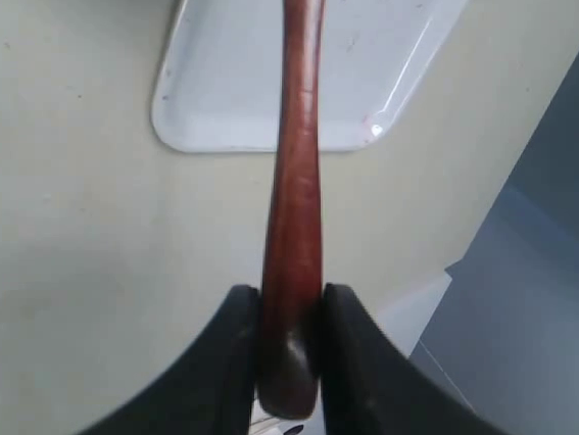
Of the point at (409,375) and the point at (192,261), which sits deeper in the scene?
The farther one is the point at (192,261).

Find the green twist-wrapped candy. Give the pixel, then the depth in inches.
I don't see a green twist-wrapped candy.

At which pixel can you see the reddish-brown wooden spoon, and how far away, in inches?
(297,198), 4in

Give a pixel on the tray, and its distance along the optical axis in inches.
(224,65), 10in

